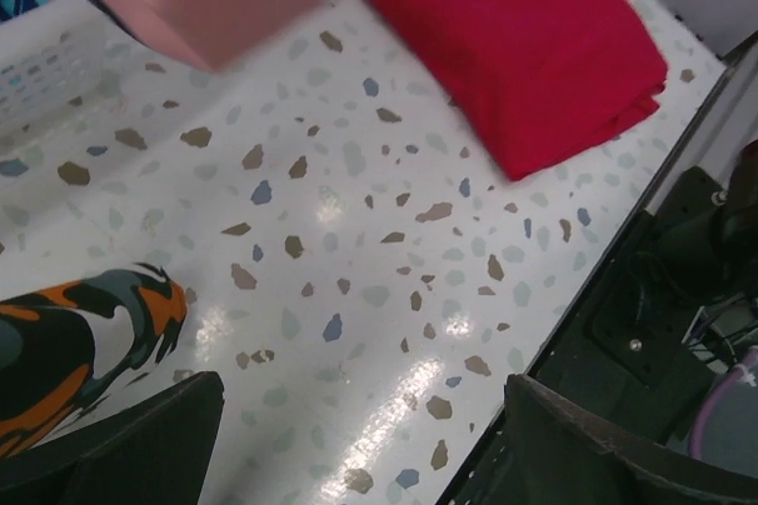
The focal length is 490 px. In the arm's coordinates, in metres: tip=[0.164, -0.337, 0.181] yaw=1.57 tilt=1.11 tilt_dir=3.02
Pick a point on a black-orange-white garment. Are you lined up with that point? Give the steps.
Black-orange-white garment: pixel (58, 344)
Going straight down, the gripper lands at: (310, 407)
Error right in the image ≈ -0.091 m
Error up in the image ≈ 0.011 m
Image right, in the arm's axes = (cos(yaw), sin(yaw)) = (cos(1.57), sin(1.57)) = (0.001, 1.000)
Image up, in the arm's axes = (-sin(yaw), cos(yaw)) = (-1.000, 0.001)
Move = error right * image right + error up * image up = -0.091 * (0.001, 1.000) + 0.011 * (-1.000, 0.001) = (-0.011, -0.091) m
Goal = tip + move = (0.164, -0.337) + (-0.011, -0.091) = (0.153, -0.428) m
Distance to move = sqrt((-0.011)^2 + (-0.091)^2) = 0.092 m
Lined up (within 0.02 m)? 0.092 >= 0.02, so no
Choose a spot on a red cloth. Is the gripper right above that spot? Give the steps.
Red cloth: pixel (549, 78)
Going straight down, the gripper lands at: (310, 407)
Error right in the image ≈ 0.175 m
Error up in the image ≈ 0.256 m
Image right, in the arm's axes = (cos(yaw), sin(yaw)) = (cos(1.57), sin(1.57)) = (0.001, 1.000)
Image up, in the arm's axes = (-sin(yaw), cos(yaw)) = (-1.000, 0.001)
Move = error right * image right + error up * image up = 0.175 * (0.001, 1.000) + 0.256 * (-1.000, 0.001) = (-0.256, 0.175) m
Goal = tip + move = (0.164, -0.337) + (-0.256, 0.175) = (-0.092, -0.162) m
Distance to move = sqrt((-0.256)^2 + 0.175^2) = 0.310 m
Lined up (within 0.02 m)? 0.310 >= 0.02, so no
